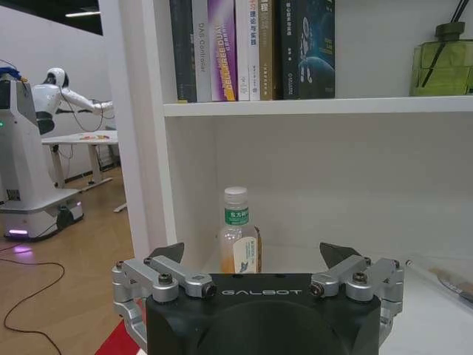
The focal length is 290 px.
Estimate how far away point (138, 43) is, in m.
0.659
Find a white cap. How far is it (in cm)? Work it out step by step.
Pixel: (235, 195)
Opposite edges: (225, 195), (247, 195)
Span in the image = 247 − 225 = 22 px
True span ≈ 3.6 cm
Distance = focal length × true span / span in the image = 290 × 3.6 / 22 = 47.5 cm
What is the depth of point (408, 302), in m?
0.500
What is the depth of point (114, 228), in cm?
265.2
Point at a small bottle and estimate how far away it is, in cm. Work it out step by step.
Pixel: (240, 238)
Opposite edges: (221, 230), (258, 230)
Span in the image = 258 − 221 = 37 px
True span ≈ 6.5 cm
Distance = focal length × true span / span in the image = 290 × 6.5 / 37 = 50.9 cm
